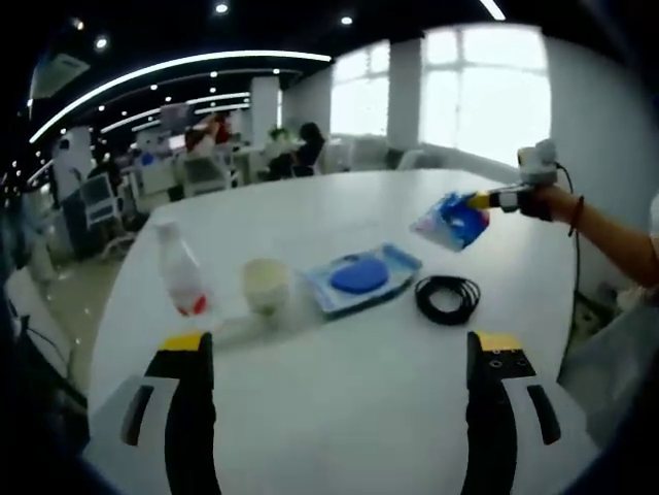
Straight-line distance, pixel (373, 83) to the pale cup seen at (268, 285): 12.7 feet.
Looking through the camera, the blue tray seen at (365, 278) is about 1.2 feet away.
Along the camera's viewing axis, pixel (341, 98) is 12.1 feet out.
From the camera's viewpoint, the farther of the table seen at (340, 413) and the pale cup seen at (268, 285) is the pale cup.
Measured from the camera, pixel (300, 104) is 16.2 feet away.
As far as I can tell, pixel (454, 120) is 6.8 feet from the camera.
Pixel (373, 83) appears at a camera distance of 9.6 feet.
Straight-line distance, the table seen at (340, 413) to the blue tray seen at (365, 278): 0.7 feet.
